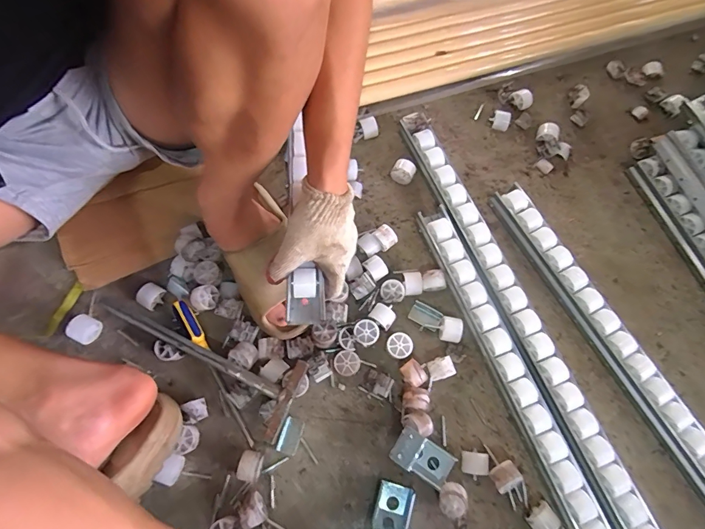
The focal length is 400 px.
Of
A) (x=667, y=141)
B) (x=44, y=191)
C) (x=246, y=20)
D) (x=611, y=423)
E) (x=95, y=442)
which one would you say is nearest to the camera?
(x=246, y=20)

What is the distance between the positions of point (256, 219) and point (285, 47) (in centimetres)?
29.7

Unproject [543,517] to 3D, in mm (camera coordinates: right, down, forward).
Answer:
(238, 316, 493)

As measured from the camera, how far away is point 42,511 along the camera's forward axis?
272 millimetres

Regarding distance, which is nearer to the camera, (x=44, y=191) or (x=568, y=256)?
(x=44, y=191)

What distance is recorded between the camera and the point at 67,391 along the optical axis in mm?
424

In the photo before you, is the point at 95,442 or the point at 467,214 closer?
the point at 95,442

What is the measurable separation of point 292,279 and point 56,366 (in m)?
0.27

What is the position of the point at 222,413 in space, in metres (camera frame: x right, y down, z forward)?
(-0.173, 0.199, 0.532)

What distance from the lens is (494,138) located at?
27.60 inches

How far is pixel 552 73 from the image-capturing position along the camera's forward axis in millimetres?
773

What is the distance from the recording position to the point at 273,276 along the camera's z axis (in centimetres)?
45.2

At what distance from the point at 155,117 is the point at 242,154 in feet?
0.32

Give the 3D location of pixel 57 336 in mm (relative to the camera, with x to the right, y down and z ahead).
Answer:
(-400, 98, 545)

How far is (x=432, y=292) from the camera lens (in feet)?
1.98

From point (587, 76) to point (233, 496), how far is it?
91.9cm

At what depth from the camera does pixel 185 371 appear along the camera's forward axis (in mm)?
561

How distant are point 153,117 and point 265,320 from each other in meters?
0.28

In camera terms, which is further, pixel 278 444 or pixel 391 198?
pixel 391 198

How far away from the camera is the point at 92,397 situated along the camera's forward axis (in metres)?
0.43

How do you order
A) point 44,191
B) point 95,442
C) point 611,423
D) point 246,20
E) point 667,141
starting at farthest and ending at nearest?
1. point 667,141
2. point 611,423
3. point 44,191
4. point 95,442
5. point 246,20

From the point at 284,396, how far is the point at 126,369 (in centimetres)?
18.6

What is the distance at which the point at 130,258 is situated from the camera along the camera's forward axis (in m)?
0.59
